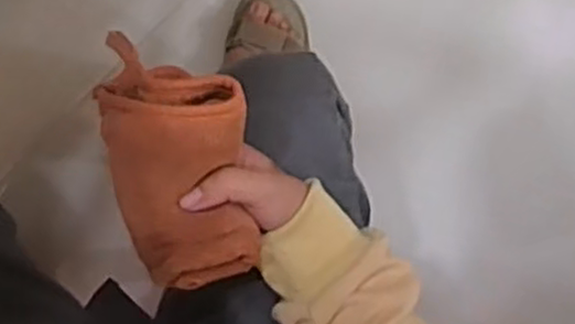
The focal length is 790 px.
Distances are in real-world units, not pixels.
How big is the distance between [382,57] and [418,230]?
0.752 ft

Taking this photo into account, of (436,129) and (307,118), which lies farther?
(436,129)

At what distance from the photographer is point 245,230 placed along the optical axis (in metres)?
0.495

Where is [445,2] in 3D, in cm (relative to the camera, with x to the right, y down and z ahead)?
(19.8, -20.3, 103.9)

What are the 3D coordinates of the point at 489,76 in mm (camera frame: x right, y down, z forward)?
(256, -110, 1057)

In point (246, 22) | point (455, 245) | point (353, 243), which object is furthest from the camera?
point (455, 245)

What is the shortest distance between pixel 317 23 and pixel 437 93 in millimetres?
179

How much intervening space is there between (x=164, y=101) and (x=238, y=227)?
0.322 ft

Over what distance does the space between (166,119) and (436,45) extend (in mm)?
682

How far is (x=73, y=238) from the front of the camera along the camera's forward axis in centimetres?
100.5

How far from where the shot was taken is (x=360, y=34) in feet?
3.427

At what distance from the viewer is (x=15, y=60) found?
3.539ft

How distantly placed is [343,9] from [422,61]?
12.2 centimetres

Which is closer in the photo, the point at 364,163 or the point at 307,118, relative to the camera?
the point at 307,118

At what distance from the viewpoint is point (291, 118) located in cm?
57.0

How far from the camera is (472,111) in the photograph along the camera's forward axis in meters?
1.063

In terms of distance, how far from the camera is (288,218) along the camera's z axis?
1.668 feet

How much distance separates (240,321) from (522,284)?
612 mm

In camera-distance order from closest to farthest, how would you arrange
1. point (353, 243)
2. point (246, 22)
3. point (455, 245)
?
point (353, 243) → point (246, 22) → point (455, 245)

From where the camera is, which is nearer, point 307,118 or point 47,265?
point 307,118

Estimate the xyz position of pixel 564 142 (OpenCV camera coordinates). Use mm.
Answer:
(366, -26, 1115)

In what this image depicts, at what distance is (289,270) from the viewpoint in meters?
0.529

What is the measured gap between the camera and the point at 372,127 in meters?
1.059
